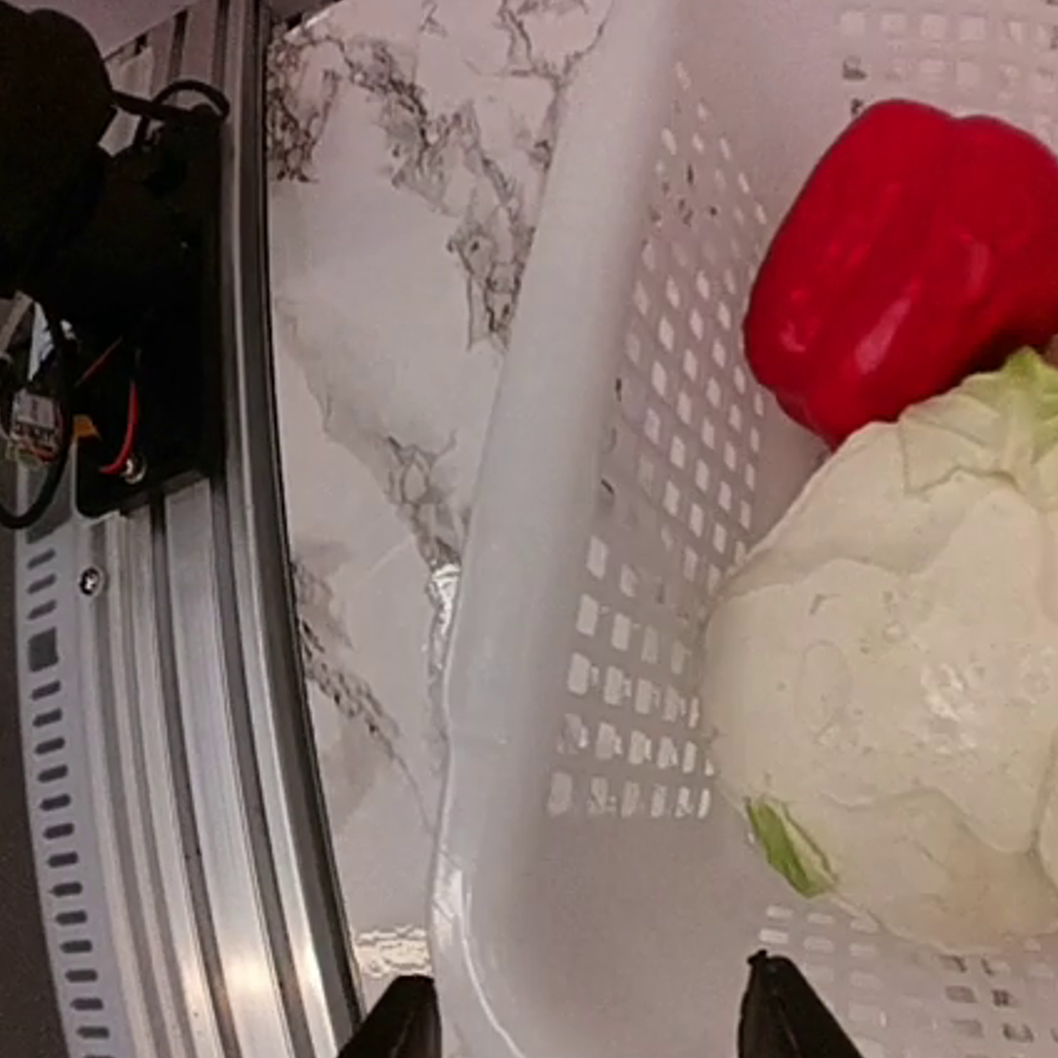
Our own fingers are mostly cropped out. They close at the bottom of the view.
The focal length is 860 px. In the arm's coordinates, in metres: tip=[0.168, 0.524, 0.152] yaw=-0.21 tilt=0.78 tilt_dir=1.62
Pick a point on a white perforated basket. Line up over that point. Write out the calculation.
White perforated basket: at (605, 894)
Going straight down, the gripper lands at: (655, 948)
Gap right in the picture ≈ -0.008 m
Gap up in the picture ≈ 0.012 m
Picture right, in the arm's axes = (cos(yaw), sin(yaw)) = (cos(-0.21), sin(-0.21)) = (0.978, -0.208)
Picture up, in the arm's axes = (-sin(yaw), cos(yaw)) = (0.208, 0.978)
Move = gap right × picture right + gap up × picture up = -0.008 × (0.978, -0.208) + 0.012 × (0.208, 0.978) = (-0.005, 0.013) m
Target = tip + move = (0.168, 0.524) + (-0.005, 0.013) = (0.163, 0.537) m
Length of the move = √((-0.005)² + 0.013²) = 0.014 m
Lined up already (within 0.02 m)? 0.014 < 0.02, so yes
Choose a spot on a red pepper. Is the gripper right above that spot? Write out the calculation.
Red pepper: at (926, 253)
Going straight down, the gripper lands at: (655, 948)
Gap right in the picture ≈ 0.065 m
Gap up in the picture ≈ 0.135 m
Picture right, in the arm's axes = (cos(yaw), sin(yaw)) = (cos(-0.21), sin(-0.21)) = (0.978, -0.208)
Picture up, in the arm's axes = (-sin(yaw), cos(yaw)) = (0.208, 0.978)
Move = gap right × picture right + gap up × picture up = 0.065 × (0.978, -0.208) + 0.135 × (0.208, 0.978) = (0.092, 0.119) m
Target = tip + move = (0.168, 0.524) + (0.092, 0.119) = (0.260, 0.643) m
Length of the move = √(0.092² + 0.119²) = 0.150 m
Lined up (within 0.02 m)? 0.150 ≥ 0.02, so no
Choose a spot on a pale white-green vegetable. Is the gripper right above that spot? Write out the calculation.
Pale white-green vegetable: at (986, 697)
Going straight down, the gripper lands at: (655, 948)
Gap right in the picture ≈ 0.061 m
Gap up in the picture ≈ 0.042 m
Picture right, in the arm's axes = (cos(yaw), sin(yaw)) = (cos(-0.21), sin(-0.21)) = (0.978, -0.208)
Picture up, in the arm's axes = (-sin(yaw), cos(yaw)) = (0.208, 0.978)
Move = gap right × picture right + gap up × picture up = 0.061 × (0.978, -0.208) + 0.042 × (0.208, 0.978) = (0.068, 0.028) m
Target = tip + move = (0.168, 0.524) + (0.068, 0.028) = (0.236, 0.552) m
Length of the move = √(0.068² + 0.028²) = 0.074 m
Lined up (within 0.02 m)? 0.074 ≥ 0.02, so no
